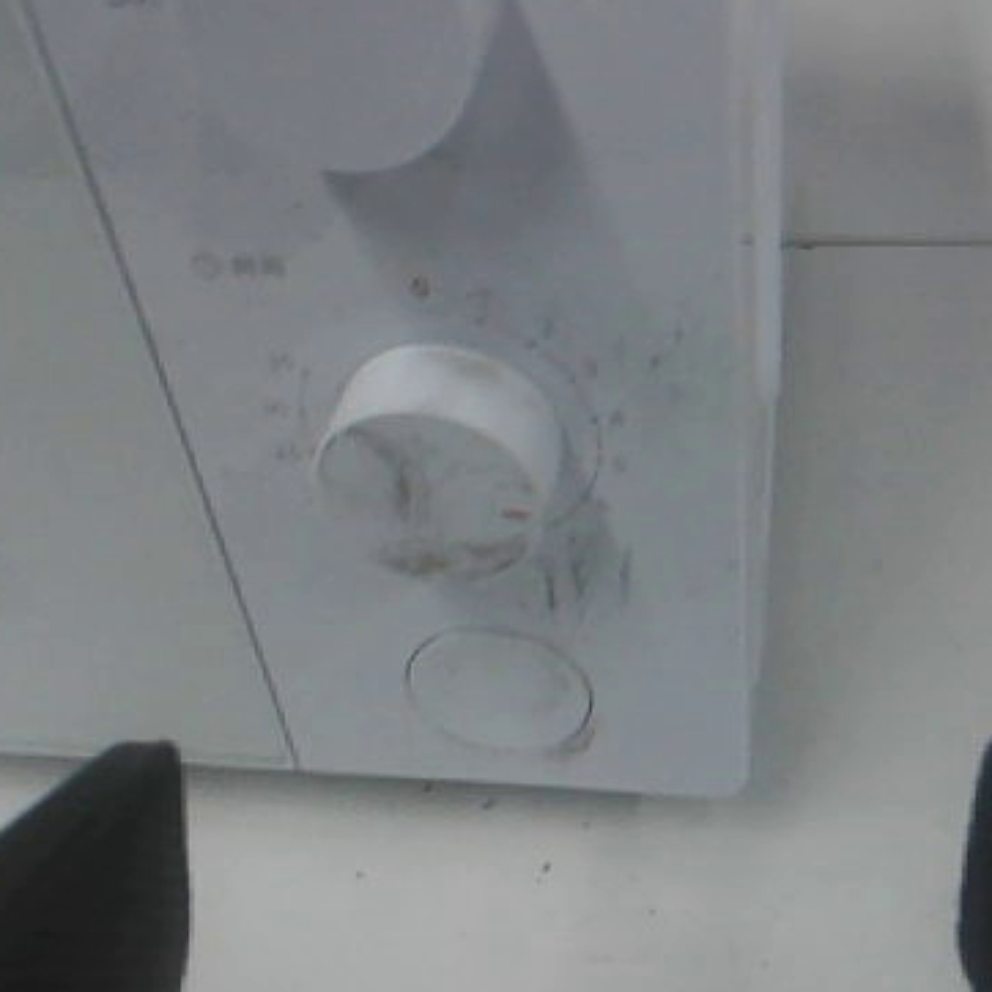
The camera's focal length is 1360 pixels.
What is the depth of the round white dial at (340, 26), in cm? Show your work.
Actual span ≈ 3.7 cm
Edge pixels: (182, 26), (491, 26)
Span in pixels = 491 − 182 = 309 px
Distance = focal length × actual span ÷ span in pixels = 1360 × 3.7 ÷ 309 = 16.3 cm
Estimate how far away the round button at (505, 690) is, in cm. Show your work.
Actual span ≈ 3.5 cm
Edge pixels: (409, 690), (590, 690)
Span in pixels = 590 − 409 = 181 px
Distance = focal length × actual span ÷ span in pixels = 1360 × 3.5 ÷ 181 = 26.3 cm
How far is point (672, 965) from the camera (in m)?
0.263
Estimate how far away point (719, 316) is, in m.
0.196
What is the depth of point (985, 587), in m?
0.338
